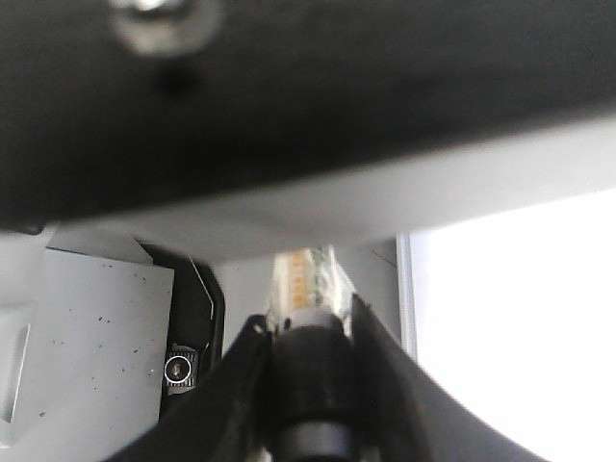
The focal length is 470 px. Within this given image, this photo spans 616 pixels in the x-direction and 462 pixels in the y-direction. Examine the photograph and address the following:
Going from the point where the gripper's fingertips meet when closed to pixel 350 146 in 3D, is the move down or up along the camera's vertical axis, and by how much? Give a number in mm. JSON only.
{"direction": "up", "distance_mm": 54}

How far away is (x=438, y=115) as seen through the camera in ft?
0.44

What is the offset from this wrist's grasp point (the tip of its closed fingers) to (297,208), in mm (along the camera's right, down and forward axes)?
(-5, -36, 48)

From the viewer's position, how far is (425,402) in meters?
0.07

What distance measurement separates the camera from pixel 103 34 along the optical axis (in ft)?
0.44

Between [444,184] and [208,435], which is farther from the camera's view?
[444,184]

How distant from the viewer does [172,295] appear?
922mm

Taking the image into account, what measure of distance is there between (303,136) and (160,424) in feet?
0.30

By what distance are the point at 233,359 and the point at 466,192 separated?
103mm

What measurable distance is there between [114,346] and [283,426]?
0.68 meters

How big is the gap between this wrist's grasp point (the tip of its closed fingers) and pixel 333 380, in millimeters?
20

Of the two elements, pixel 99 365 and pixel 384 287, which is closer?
pixel 99 365

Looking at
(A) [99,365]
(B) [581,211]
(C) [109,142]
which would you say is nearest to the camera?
(C) [109,142]

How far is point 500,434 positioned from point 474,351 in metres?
0.36

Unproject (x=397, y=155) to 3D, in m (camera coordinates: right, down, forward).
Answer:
(0.027, -0.020, 0.145)

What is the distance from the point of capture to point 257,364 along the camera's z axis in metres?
0.09

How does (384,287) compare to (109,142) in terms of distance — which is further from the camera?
(384,287)

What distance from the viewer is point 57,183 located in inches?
6.28

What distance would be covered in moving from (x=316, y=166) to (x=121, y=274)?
0.64 meters

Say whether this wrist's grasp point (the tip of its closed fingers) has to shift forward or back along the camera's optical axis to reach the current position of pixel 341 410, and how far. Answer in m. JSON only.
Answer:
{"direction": "back", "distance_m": 0.023}

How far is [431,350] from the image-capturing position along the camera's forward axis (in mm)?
437

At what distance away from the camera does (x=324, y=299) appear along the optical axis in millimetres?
122

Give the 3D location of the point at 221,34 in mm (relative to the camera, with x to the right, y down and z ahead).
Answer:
(-24, -51, 129)

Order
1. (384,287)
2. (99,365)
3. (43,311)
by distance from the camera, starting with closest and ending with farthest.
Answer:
(43,311) < (99,365) < (384,287)

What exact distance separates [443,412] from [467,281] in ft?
1.20

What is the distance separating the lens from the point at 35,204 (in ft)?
0.54

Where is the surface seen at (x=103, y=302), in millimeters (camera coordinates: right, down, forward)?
(-292, 115, 667)
